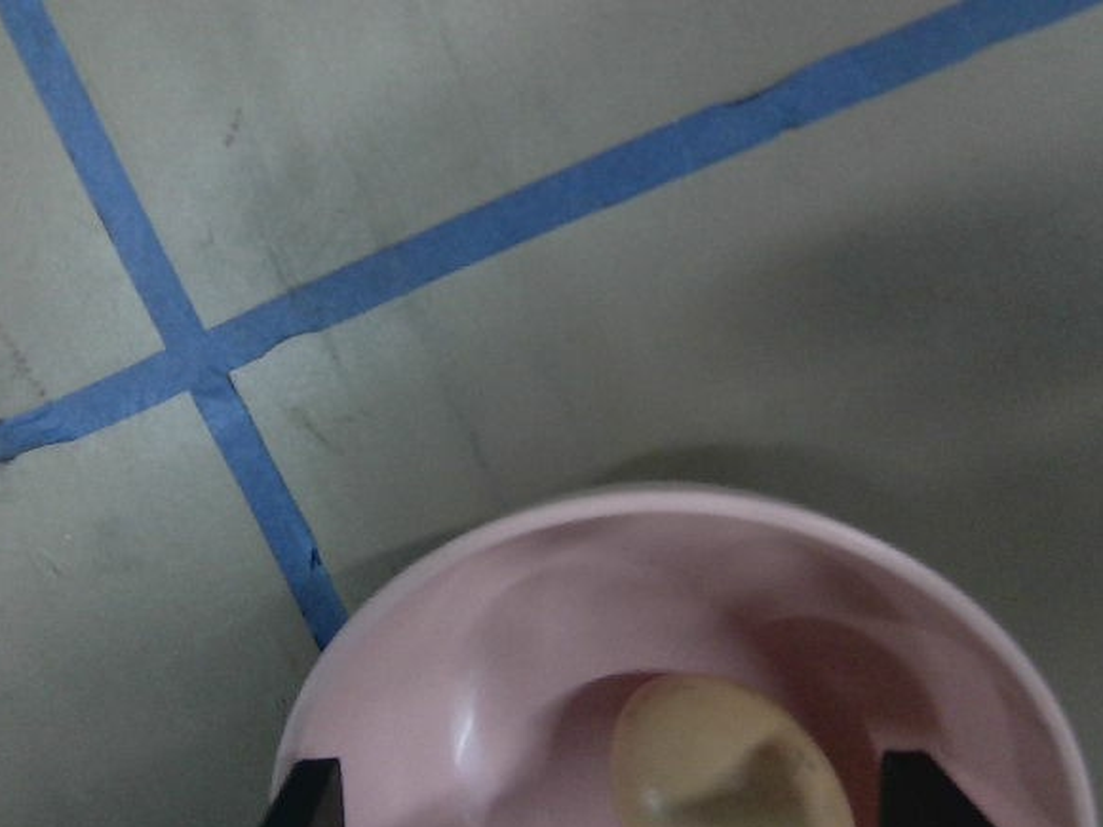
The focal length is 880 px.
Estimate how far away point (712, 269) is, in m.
0.176
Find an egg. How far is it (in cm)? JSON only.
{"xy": [735, 793], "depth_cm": 16.6}
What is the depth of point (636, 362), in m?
0.182
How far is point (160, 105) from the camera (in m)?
0.182
